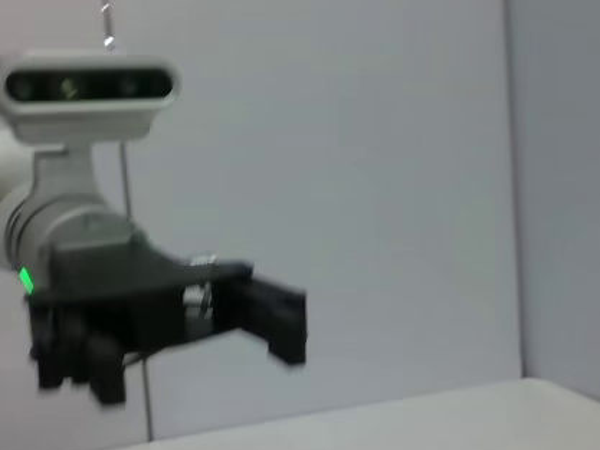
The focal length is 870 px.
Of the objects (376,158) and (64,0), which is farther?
(376,158)

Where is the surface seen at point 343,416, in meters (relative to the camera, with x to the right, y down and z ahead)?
(0.043, 0.188, 0.859)

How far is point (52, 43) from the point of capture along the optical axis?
75.8 cm

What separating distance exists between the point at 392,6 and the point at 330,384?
379 mm

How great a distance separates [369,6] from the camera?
2.754 ft

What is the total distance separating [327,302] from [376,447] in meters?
0.159

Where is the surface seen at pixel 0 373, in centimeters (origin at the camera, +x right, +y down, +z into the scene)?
(-26.2, 13.0, 77.6)

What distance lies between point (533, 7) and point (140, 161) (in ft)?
1.336

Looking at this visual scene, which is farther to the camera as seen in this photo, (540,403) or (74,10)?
(540,403)

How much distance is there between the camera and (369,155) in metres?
0.858

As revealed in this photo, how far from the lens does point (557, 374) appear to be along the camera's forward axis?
900mm

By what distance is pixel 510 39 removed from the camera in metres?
0.888

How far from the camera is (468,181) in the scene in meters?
0.895

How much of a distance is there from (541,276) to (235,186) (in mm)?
333

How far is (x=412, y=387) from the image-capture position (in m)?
0.903

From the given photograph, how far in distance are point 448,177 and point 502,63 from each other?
130 mm

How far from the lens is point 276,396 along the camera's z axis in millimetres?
858

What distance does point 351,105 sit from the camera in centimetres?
84.6

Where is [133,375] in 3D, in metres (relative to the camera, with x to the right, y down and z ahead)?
(-0.154, 0.140, 0.815)

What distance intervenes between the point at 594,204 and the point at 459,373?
0.757 ft
